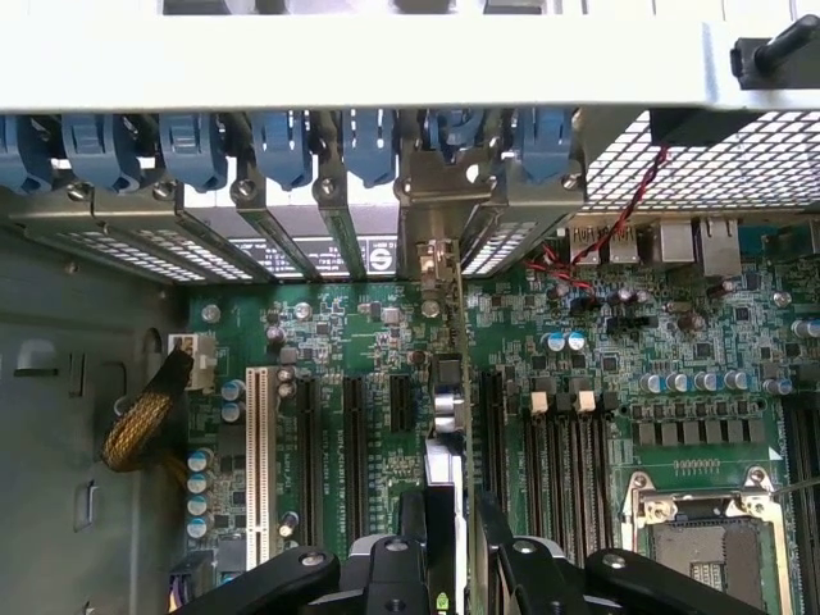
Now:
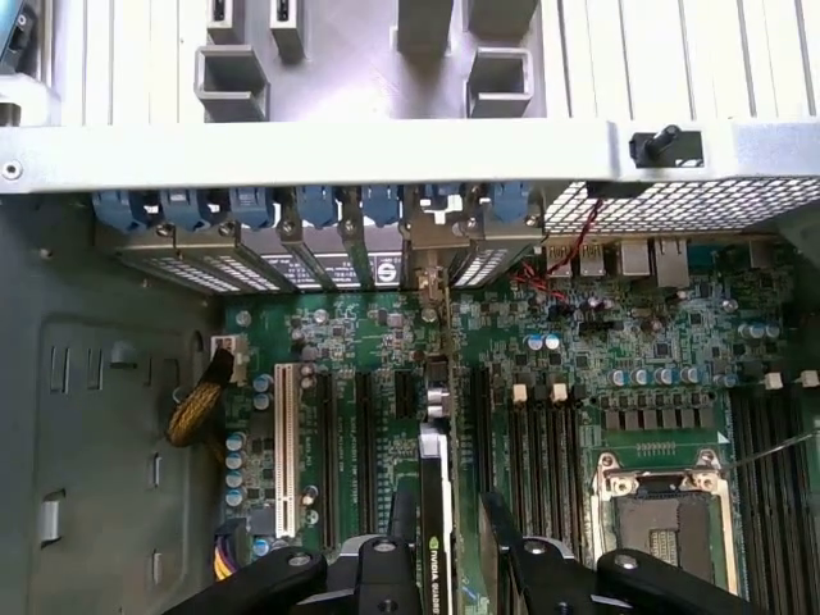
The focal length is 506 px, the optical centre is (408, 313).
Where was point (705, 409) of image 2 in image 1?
[754, 420]
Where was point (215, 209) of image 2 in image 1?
[149, 164]
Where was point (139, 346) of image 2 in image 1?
[61, 347]
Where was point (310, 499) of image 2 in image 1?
[289, 528]
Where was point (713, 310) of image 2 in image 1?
[761, 304]
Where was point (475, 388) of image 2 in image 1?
[486, 396]
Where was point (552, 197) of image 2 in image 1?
[598, 151]
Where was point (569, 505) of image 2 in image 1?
[596, 534]
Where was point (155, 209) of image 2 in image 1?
[65, 164]
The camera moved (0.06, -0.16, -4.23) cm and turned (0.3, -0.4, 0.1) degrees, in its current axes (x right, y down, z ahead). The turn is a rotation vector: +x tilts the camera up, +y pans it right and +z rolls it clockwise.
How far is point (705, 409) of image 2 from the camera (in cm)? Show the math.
Same point in image 1: (754, 420)
Lens distortion: small
With the camera's turn undone = (754, 420) rotated by (-0.3, 0.4, -0.1) degrees = (760, 423)
Disparity in x = 760 − 705 = 55 px
Pixels from centre = 760 − 408 = 352 px
Depth = (focal length × move right − pixels from centre × move ahead) / disparity = (506 × 0.06 − 352 × (-4.23)) / 55 = (30.36 − (-1488.96)) / 55 = 1519.32 / 55 = 27.6 cm
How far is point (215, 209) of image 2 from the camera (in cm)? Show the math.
Same point in image 1: (149, 164)
Lens distortion: small
With the camera's turn undone = (149, 164) rotated by (-0.3, 0.4, -0.1) degrees = (154, 168)
Disparity in x = 154 − 215 = -61 px
Pixels from centre = 154 − 408 = -254 px
Depth = (focal length × move right − pixels from centre × move ahead) / disparity = (506 × 0.06 − (-254) × (-4.23)) / (-61) = (30.36 − 1074.42) / (-61) = -1044.06 / (-61) = 17.1 cm
